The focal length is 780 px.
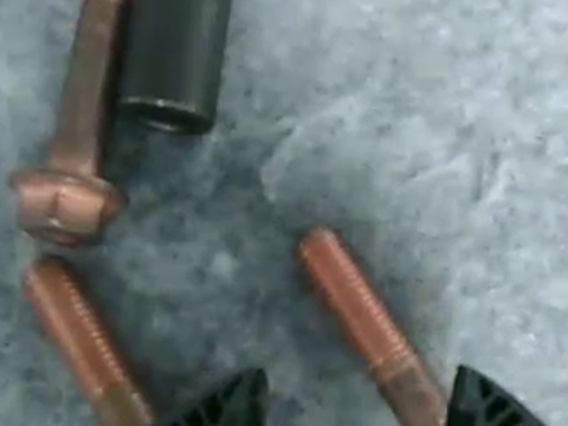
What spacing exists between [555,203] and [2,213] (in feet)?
0.342

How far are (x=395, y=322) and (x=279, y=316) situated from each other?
0.021 metres

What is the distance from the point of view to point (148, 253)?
146mm

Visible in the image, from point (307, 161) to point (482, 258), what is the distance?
0.038 meters

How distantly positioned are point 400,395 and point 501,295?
0.029m

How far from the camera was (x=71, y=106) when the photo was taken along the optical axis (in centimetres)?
14.3

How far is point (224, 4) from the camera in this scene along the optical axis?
14.7cm

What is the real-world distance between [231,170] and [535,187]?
0.193 ft

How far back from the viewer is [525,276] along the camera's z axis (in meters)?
0.145

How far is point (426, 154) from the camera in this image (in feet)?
0.493

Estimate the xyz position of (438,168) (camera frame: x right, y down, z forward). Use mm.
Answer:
(30, -9, 150)

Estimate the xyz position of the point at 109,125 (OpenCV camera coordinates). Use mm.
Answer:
(-31, -16, 144)

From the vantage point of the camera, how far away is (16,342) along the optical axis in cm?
14.3

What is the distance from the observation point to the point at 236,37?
6.15 inches

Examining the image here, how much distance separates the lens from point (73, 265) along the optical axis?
0.478 ft

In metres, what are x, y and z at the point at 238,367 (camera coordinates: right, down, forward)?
(-0.008, 0.028, 0.141)

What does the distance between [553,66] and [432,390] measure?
6.9 cm

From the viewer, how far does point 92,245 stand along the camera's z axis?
0.473 feet
